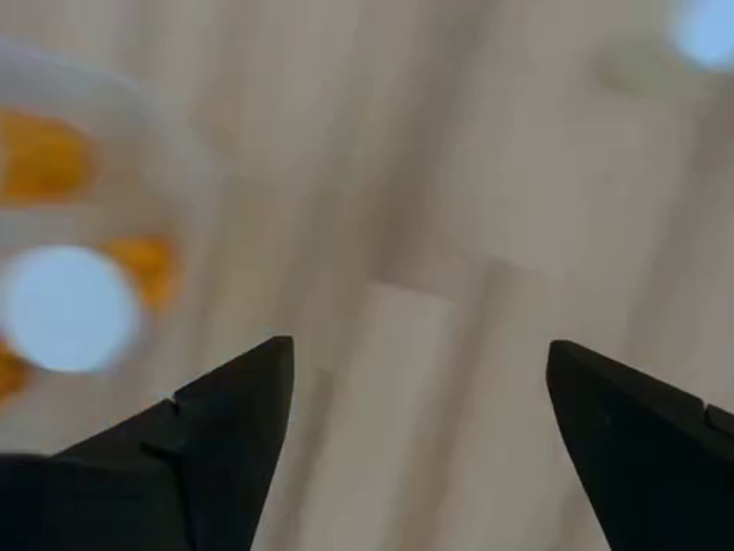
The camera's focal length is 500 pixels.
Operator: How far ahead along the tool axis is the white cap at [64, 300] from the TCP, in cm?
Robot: Something like 5.3cm.
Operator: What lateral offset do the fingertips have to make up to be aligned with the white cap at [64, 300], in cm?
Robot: Estimate: 11.6cm left.
